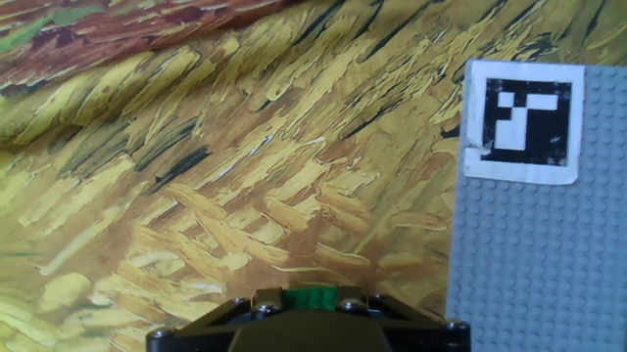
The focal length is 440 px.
<question>How far is the surface at <530, 332> from where the picture was taken?</question>
<answer>~24.1 centimetres</answer>
<question>Taking depth into account, what's the distance between the surface at <1, 234> and the surface at <251, 277>?</question>
<answer>~14.8 centimetres</answer>
<question>How far do you reckon the surface at <269, 273> is from the surface at <597, 333>?</question>
<answer>~18.1 centimetres</answer>
<question>does the camera sit more than 10 centimetres from the surface at <1, 234></question>
<answer>yes</answer>
<question>distance from camera to the surface at <251, 277>?</question>
<answer>~25.2 centimetres</answer>
<question>How far away from the viewer does the surface at <597, 333> sit?</question>
<answer>~24.0 centimetres</answer>
<question>For this image, determine the depth of the surface at <269, 273>.</question>
<answer>~25.2 centimetres</answer>
